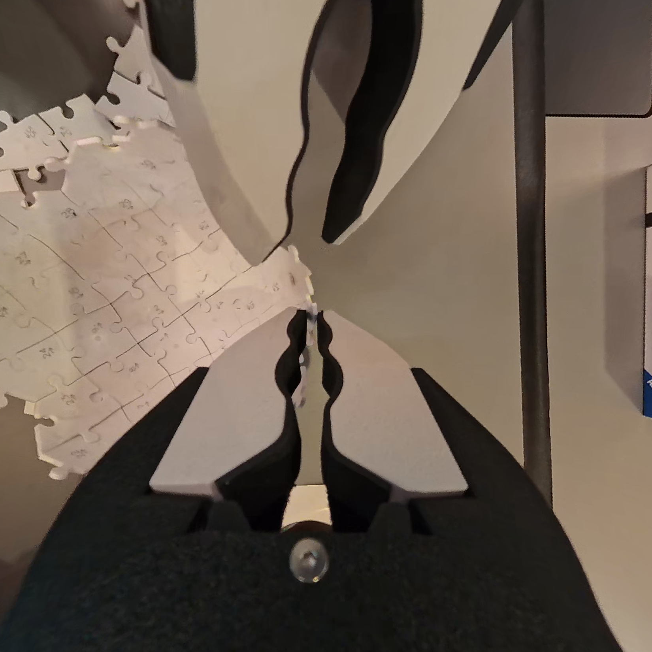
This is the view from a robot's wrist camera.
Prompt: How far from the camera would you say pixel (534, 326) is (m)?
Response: 0.238 meters

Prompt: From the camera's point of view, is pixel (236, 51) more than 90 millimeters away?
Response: no

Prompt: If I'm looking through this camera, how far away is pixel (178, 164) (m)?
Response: 0.128 meters

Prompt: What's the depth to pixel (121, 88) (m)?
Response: 0.170 meters

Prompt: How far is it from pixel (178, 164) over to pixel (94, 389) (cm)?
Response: 10.9 centimeters

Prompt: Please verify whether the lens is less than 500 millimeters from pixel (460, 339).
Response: yes

